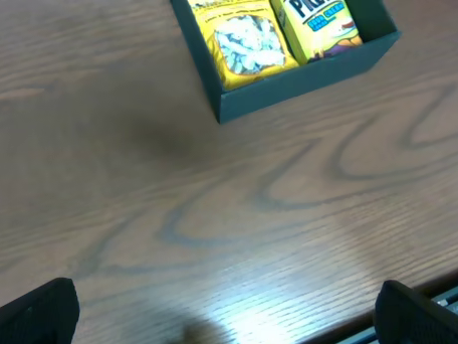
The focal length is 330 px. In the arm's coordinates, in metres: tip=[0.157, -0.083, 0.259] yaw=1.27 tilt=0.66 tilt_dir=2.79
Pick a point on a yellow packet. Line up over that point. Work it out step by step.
Yellow packet: at (237, 21)
Going straight down, the gripper lands at: (213, 261)
Error right in the image ≈ 0.024 m
Error up in the image ≈ 0.269 m
Image right, in the arm's axes = (cos(yaw), sin(yaw)) = (cos(1.27), sin(1.27)) = (0.296, 0.955)
Image up, in the arm's axes = (-sin(yaw), cos(yaw)) = (-0.955, 0.296)
Move = error right × image right + error up × image up = 0.024 × (0.296, 0.955) + 0.269 × (-0.955, 0.296) = (-0.250, 0.103) m
Goal = tip + move = (0.157, -0.083) + (-0.250, 0.103) = (-0.093, 0.020) m
Length of the move = √((-0.250)² + 0.103²) = 0.270 m
Lined up before moving (within 0.02 m)? 0.270 ≥ 0.02, so no
